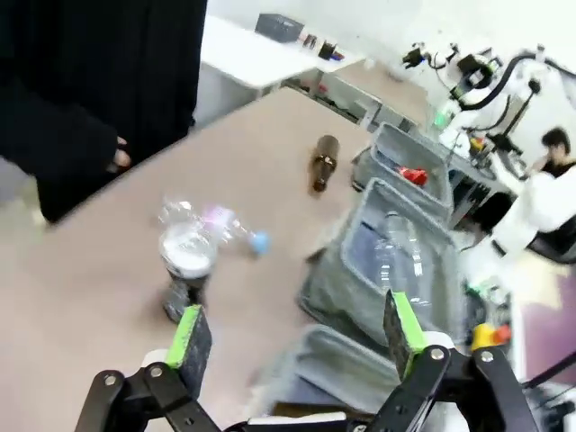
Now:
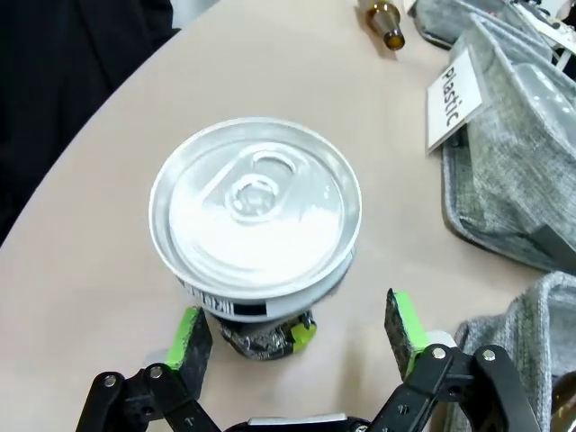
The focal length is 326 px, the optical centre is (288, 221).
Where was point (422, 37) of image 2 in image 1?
[351, 183]
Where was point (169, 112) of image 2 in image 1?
[170, 194]
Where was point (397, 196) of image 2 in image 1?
[272, 277]
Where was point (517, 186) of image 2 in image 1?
[329, 285]
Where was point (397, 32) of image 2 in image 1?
[323, 181]
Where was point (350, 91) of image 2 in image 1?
[275, 213]
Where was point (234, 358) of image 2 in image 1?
[164, 318]
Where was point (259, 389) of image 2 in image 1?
[170, 335]
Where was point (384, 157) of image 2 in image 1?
[275, 256]
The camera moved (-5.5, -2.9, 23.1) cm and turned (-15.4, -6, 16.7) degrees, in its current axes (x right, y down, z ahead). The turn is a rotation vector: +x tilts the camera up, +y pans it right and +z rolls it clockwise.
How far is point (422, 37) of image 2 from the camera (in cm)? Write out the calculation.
Same point in image 1: (351, 183)
Lens distortion: too large to triangulate
Depth by eye ≈ 43.1 cm
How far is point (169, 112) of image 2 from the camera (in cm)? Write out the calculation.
Same point in image 1: (170, 194)
Lens distortion: too large to triangulate
Depth by eye ≈ 28.0 cm
